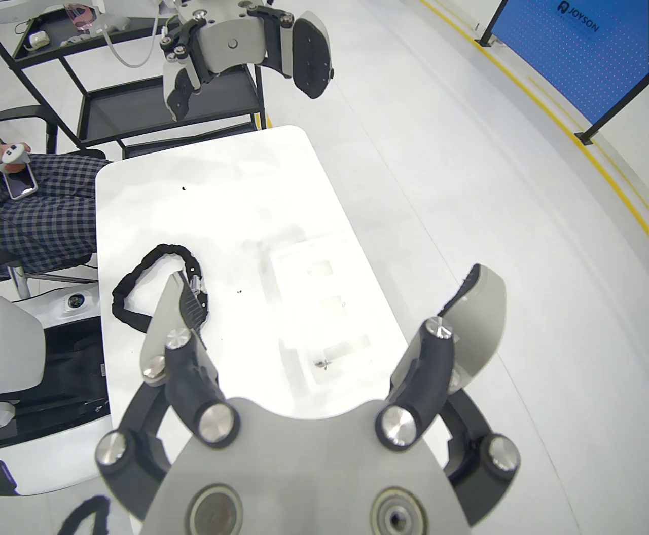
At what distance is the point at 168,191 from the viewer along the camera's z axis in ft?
2.019

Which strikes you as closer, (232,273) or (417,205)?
(232,273)

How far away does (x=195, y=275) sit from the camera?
0.519 m

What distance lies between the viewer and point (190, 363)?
0.077 metres

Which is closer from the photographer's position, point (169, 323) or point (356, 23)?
point (169, 323)

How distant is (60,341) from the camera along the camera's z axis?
691 mm

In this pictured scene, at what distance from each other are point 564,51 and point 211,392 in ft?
10.424

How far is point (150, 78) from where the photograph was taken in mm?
1060

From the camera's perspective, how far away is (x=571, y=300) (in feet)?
4.104

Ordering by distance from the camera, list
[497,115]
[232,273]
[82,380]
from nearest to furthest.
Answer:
[232,273] < [82,380] < [497,115]

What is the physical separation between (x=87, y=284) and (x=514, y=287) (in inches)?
74.06

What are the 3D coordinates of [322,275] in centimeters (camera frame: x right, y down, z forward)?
(0.9, 4.2, 53.5)

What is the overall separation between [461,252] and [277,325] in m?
1.187

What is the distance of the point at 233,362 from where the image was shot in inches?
18.84

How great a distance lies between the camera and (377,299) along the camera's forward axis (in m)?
0.518

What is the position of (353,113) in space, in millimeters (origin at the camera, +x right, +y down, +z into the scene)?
(243, -979, 1631)

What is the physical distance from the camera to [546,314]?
3.950 ft

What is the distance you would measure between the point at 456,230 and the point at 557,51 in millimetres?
2051

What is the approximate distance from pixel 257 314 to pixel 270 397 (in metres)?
0.163

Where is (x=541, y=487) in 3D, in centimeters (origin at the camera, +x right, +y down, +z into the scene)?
(95.6, 98.7, 87.6)

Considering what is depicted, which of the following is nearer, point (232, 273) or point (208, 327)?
point (208, 327)

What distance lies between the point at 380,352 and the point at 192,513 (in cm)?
48.3

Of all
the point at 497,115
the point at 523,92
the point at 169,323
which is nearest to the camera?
the point at 169,323
